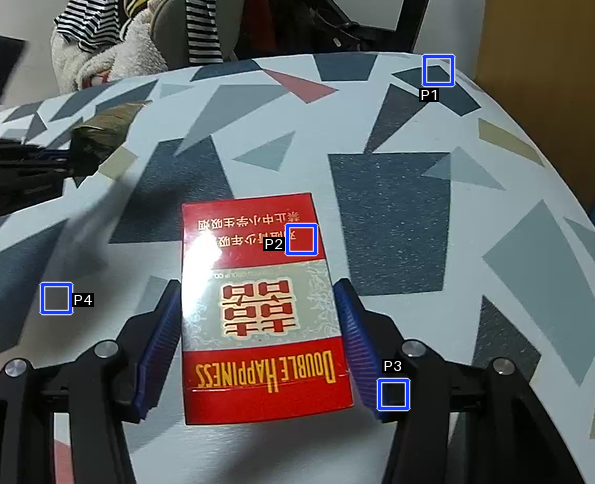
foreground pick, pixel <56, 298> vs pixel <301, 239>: Pixel <301, 239>
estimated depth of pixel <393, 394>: 2.7 inches
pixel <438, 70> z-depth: 16.0 inches
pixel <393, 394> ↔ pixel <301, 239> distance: 2.9 inches
